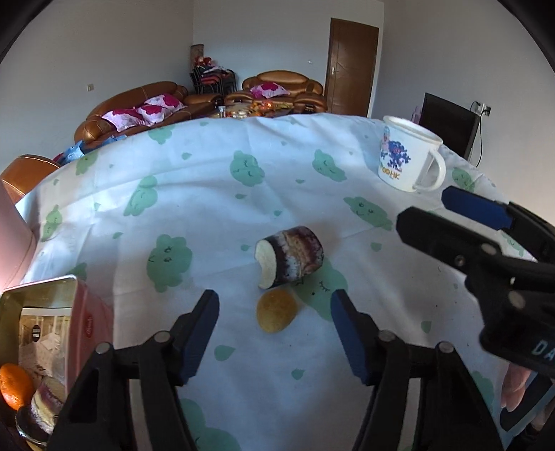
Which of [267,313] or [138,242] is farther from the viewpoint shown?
[138,242]

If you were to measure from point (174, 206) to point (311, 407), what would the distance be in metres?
0.237

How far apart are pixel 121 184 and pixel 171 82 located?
140.14 inches

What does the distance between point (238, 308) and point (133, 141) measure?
0.944ft

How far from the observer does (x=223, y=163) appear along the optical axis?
29.1 cm

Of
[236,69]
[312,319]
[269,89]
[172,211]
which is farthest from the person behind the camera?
[236,69]

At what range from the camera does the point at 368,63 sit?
9.646ft

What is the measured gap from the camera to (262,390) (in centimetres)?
10.4

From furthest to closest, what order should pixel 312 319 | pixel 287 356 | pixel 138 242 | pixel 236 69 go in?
pixel 236 69 > pixel 138 242 > pixel 312 319 > pixel 287 356

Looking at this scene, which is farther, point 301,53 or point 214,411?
point 301,53

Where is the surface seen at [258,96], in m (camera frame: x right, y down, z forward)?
(-0.284, -1.954, 2.874)

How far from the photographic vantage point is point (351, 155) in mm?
336

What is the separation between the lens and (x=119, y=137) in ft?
3.589

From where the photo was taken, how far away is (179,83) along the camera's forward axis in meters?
2.973

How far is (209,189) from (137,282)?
0.458 feet

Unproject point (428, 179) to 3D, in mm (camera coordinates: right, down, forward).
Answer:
(227, -73, 266)

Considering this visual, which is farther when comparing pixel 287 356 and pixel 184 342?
pixel 287 356

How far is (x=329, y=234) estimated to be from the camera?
0.686 feet

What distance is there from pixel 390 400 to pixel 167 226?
0.751 feet

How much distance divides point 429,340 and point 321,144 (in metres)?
0.302

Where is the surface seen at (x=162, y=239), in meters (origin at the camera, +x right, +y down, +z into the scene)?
(-0.114, 0.012, 0.195)

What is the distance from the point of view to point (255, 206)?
23.5cm

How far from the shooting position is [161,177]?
0.853ft
